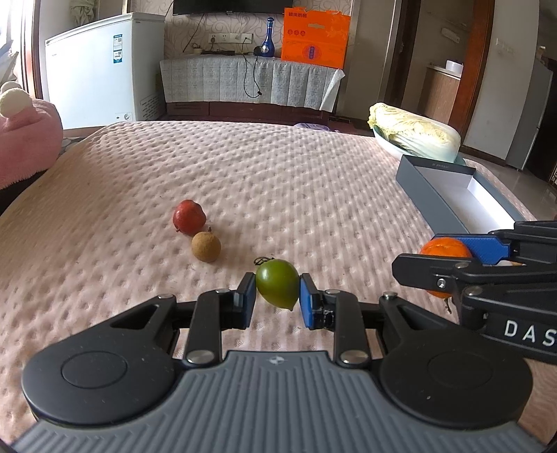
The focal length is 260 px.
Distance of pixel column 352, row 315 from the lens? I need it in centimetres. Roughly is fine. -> approximately 8 cm
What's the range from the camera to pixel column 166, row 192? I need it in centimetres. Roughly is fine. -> approximately 29 cm
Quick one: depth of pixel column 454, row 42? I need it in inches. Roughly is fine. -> approximately 91 in
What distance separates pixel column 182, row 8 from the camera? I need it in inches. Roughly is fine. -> approximately 56 in
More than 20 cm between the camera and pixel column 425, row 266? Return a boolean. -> false
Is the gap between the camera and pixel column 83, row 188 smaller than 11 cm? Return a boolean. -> false
